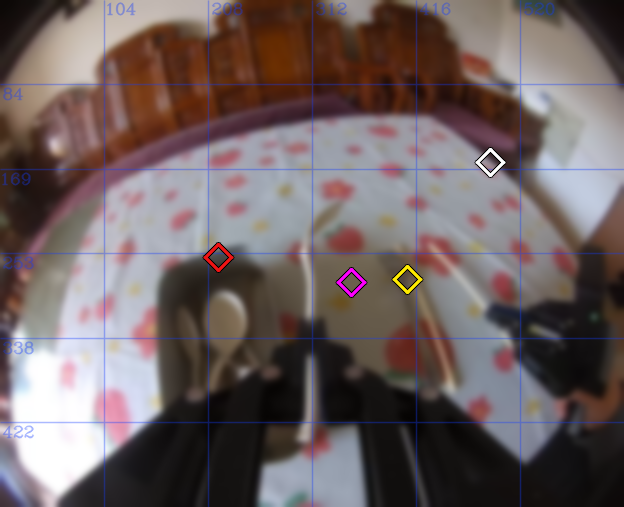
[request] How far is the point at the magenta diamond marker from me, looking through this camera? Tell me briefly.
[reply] I'd estimate 0.27 m.
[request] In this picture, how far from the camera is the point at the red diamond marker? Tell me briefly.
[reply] Somewhere near 0.25 m.
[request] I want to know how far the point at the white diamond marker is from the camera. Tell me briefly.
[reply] Close to 0.44 m.
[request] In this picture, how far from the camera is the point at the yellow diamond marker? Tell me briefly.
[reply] I'd estimate 0.25 m.
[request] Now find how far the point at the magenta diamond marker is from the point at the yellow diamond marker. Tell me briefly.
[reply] Estimated: 0.06 m.
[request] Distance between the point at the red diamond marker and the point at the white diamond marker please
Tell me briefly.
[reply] Roughly 0.64 m in a straight line.
